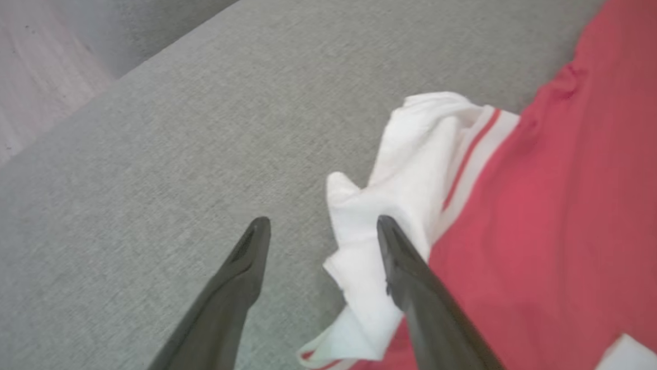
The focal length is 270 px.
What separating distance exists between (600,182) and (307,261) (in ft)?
0.572

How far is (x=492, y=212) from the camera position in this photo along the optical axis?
0.136 m

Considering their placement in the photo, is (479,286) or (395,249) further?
(479,286)

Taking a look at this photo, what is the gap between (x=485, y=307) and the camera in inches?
4.67

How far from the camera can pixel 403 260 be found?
3.24 inches

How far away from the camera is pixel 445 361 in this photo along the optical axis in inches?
2.30

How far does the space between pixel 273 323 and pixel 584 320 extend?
0.513 ft

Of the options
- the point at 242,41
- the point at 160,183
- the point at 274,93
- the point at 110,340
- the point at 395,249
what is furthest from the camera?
the point at 242,41

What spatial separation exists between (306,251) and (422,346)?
0.255 feet

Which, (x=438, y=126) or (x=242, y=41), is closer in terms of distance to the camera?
(x=438, y=126)

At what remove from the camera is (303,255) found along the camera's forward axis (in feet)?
0.443

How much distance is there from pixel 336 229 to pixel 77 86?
0.792 meters

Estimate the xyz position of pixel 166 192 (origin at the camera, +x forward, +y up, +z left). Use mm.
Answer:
(147, -4, 89)

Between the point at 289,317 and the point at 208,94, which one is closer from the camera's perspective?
the point at 289,317

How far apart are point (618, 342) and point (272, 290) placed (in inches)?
6.82

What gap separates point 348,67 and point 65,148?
0.610ft

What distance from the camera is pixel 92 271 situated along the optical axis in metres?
0.131

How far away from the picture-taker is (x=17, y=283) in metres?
0.130

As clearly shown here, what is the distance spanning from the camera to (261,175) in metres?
0.150

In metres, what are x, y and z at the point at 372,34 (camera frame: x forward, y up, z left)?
(0.189, 0.101, -0.029)

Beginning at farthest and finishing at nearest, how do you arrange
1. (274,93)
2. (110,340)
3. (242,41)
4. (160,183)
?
(242,41) > (274,93) > (160,183) > (110,340)

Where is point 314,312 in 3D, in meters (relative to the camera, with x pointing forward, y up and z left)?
(0.127, -0.061, 0.007)

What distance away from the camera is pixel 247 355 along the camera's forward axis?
0.119m
